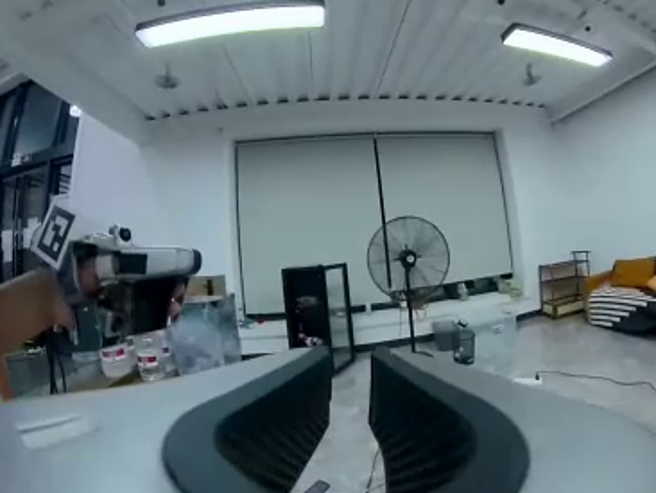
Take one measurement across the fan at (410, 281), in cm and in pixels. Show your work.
Physical size ~ 70.0 cm
Edges: (368, 263), (434, 292)
Size in pixels = sqrt((434 - 368)**2 + (292 - 263)**2) = 72 px
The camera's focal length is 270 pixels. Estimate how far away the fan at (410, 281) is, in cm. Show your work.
Distance from the camera = focal length * physical size / size in pixels = 270 * 70.0 / 72 = 262.5 cm
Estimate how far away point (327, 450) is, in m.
1.384
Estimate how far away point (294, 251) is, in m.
3.230
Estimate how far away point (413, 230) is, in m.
2.508
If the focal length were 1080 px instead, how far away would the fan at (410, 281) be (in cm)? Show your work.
Distance from the camera = focal length * physical size / size in pixels = 1080 * 70.0 / 72 = 1050.0 cm
